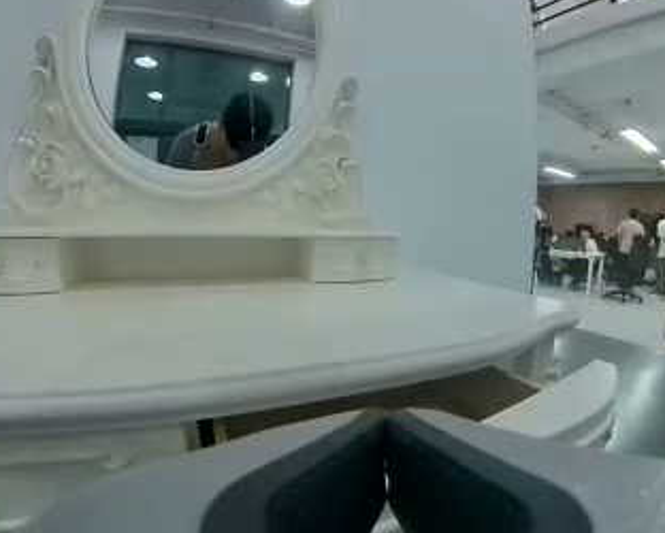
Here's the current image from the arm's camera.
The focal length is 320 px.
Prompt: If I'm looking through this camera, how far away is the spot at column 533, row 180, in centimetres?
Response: Around 95.2 cm.

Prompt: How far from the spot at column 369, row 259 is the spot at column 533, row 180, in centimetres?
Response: Just about 80.0 cm.

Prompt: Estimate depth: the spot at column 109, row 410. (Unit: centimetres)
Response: Maybe 18.0 cm.

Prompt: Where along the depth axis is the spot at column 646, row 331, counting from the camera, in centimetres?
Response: 246.5 cm, roughly.

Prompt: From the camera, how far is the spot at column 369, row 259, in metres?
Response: The depth is 0.546 m.

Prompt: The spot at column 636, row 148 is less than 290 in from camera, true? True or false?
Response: True

